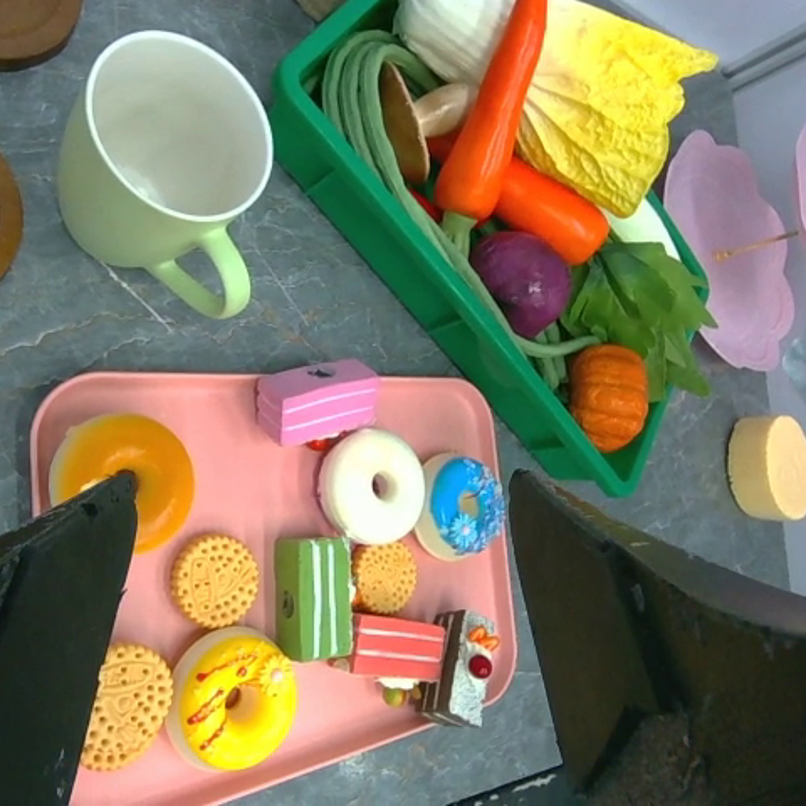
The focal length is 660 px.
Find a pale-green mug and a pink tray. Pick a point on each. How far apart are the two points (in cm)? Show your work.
Pale-green mug: pixel (120, 209), depth ≈ 27.3 cm
Pink tray: pixel (237, 479), depth ≈ 36.9 cm
Difference across the image ≈ 12.8 cm
Depth difference = 36.9 − 27.3 = 9.6 cm
Total distance = √(difference across the image² + depth difference²) = √(12.8² + 9.6²) = 16.0 cm
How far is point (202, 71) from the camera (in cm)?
28.7
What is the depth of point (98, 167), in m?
0.257
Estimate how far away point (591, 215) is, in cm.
45.0
